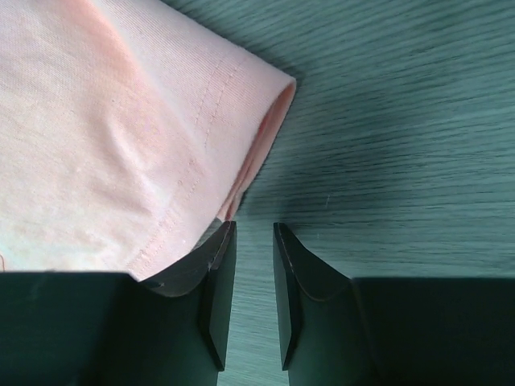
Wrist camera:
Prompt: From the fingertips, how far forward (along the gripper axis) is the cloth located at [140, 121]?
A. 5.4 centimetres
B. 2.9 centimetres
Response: A

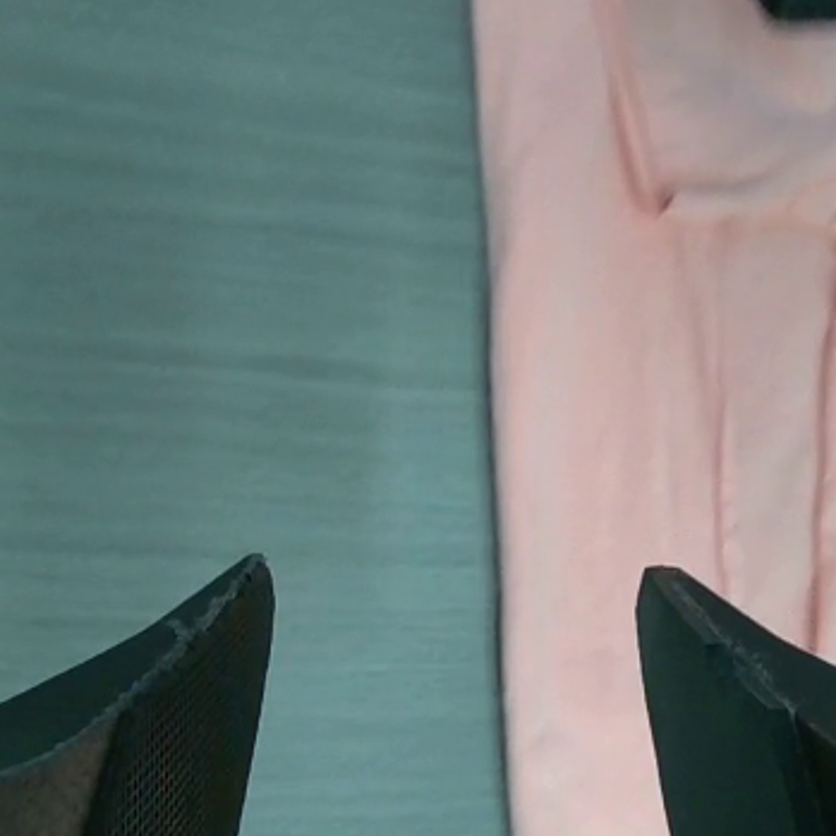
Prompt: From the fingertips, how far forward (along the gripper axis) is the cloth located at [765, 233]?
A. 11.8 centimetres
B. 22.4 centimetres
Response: B

